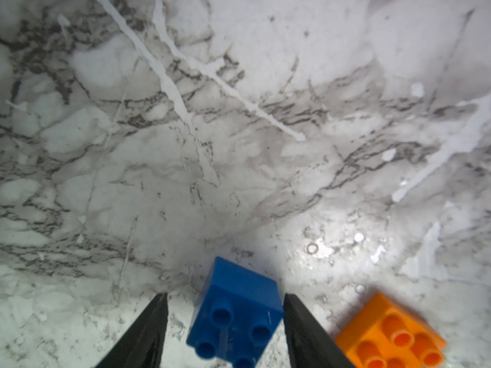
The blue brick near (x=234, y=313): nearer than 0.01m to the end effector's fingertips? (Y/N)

N

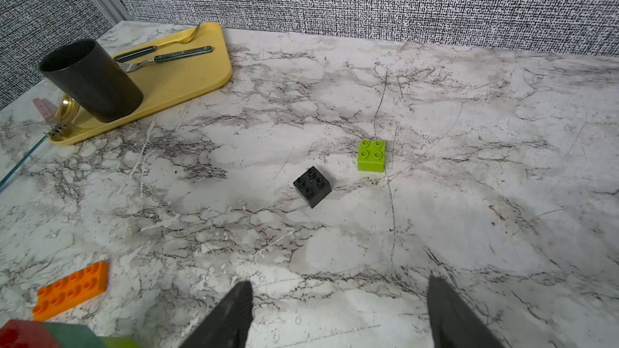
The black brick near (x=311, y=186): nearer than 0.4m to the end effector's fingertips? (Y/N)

Y

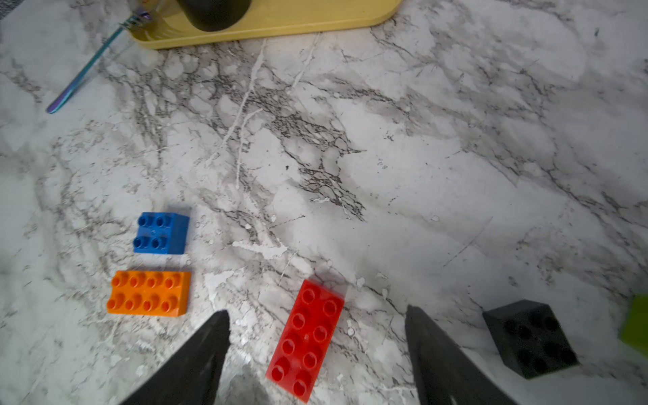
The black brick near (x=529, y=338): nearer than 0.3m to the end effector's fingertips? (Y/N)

Y

